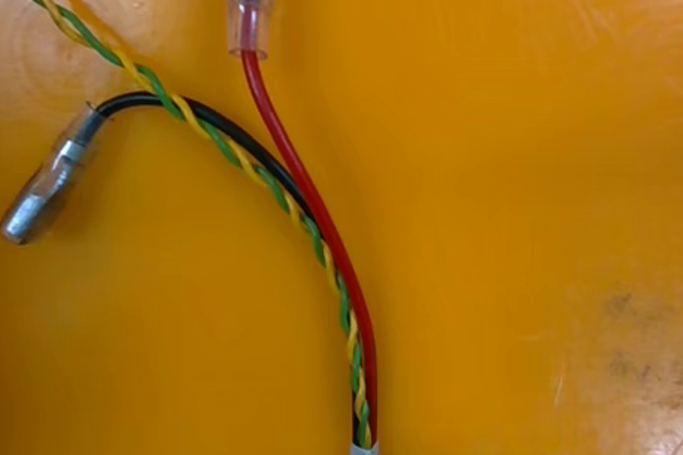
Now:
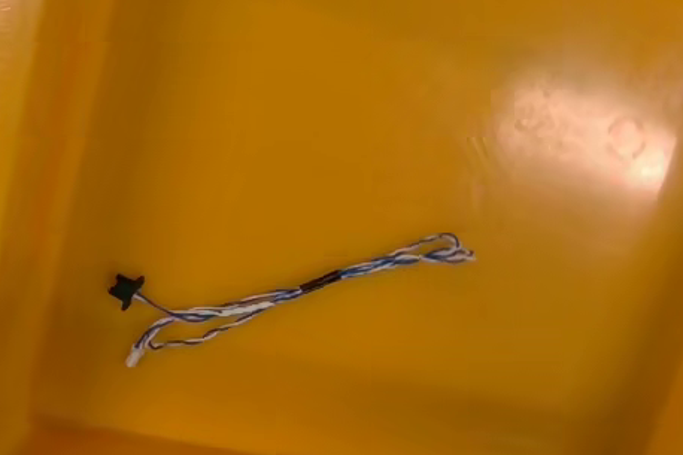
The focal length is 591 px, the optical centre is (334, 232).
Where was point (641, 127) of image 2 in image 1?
out of view
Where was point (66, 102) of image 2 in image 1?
out of view
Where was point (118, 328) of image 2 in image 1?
out of view
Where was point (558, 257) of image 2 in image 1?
out of view
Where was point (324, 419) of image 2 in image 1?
out of view
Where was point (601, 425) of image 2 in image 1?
out of view
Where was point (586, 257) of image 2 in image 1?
out of view
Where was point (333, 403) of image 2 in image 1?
out of view
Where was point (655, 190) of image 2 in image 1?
out of view
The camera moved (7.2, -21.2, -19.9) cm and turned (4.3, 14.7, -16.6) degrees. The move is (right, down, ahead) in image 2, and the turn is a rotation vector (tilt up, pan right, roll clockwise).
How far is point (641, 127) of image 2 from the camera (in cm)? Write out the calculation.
Match in image 1: out of view, so can't triangulate
Depth by eye ~ 27.0 cm
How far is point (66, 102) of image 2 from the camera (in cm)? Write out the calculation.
Match in image 1: out of view, so can't triangulate
Depth by eye ~ 21.3 cm
